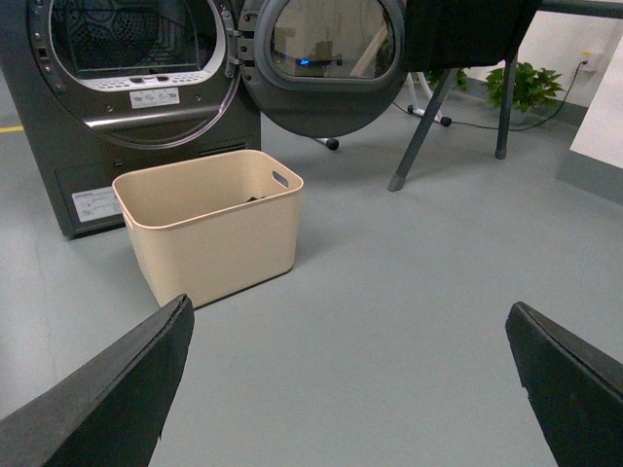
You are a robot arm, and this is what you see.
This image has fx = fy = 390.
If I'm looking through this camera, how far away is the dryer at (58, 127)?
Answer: roughly 892 millimetres
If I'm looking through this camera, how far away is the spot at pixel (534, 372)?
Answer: roughly 89 millimetres
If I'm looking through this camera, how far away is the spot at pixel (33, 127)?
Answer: roughly 871 millimetres
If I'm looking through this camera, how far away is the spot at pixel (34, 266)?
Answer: roughly 972 millimetres
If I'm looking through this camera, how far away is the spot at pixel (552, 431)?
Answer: roughly 84 millimetres
